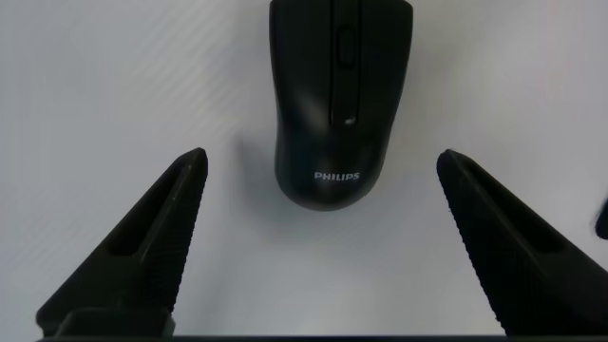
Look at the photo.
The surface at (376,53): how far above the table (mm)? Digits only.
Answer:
30
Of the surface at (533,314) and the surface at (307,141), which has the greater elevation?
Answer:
surface at (533,314)
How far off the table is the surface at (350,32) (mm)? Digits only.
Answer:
28
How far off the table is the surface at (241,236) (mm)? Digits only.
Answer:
0
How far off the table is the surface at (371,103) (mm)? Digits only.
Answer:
33
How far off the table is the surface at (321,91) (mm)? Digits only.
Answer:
32
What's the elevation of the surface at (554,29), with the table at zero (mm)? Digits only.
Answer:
0
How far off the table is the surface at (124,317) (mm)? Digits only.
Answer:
114
